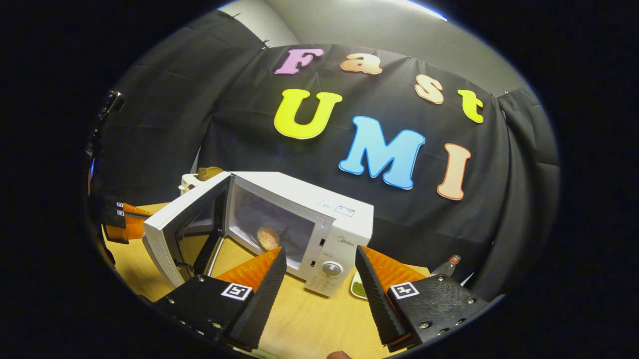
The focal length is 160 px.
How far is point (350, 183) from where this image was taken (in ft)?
2.28

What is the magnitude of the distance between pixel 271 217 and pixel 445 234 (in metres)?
0.81

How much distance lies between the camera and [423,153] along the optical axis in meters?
0.62

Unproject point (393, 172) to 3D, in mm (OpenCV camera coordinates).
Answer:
(321, -53, 647)

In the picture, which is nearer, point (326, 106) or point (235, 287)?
point (235, 287)

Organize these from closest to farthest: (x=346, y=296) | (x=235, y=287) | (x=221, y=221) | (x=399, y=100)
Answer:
(x=235, y=287)
(x=346, y=296)
(x=221, y=221)
(x=399, y=100)

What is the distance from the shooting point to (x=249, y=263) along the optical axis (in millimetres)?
103

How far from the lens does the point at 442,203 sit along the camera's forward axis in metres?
0.58

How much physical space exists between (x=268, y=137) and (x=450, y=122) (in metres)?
0.98

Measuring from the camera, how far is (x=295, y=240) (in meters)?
0.50

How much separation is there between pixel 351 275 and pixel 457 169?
0.72m

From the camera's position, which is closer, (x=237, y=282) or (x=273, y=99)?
(x=237, y=282)

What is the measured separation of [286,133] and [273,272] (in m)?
0.75

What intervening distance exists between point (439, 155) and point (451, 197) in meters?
0.24

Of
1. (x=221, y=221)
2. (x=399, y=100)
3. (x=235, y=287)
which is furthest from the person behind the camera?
(x=399, y=100)

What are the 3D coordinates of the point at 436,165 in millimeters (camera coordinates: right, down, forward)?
(539, -91, 600)

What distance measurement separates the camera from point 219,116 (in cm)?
82.8

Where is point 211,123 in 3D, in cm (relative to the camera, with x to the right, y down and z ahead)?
(-74.7, -46.5, 84.0)

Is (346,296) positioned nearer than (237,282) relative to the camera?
No

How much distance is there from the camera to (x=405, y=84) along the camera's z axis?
0.63m

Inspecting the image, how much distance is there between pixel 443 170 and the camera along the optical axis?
23.21 inches

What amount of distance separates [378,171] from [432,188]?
0.28m

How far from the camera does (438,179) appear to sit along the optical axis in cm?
59.6
